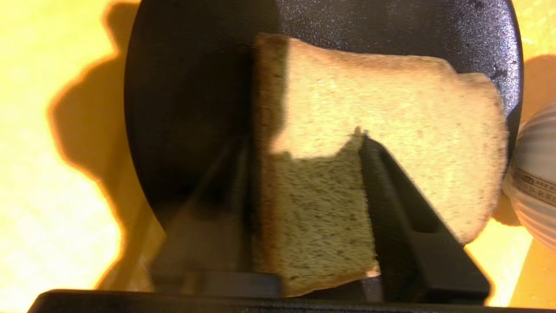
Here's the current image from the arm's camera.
[INFO] depth of the spot at (423,88): 5.0 in
[INFO] the spot at (355,270) z-depth: 4.8 in
[INFO] the spot at (425,80) camera distance: 5.1 in
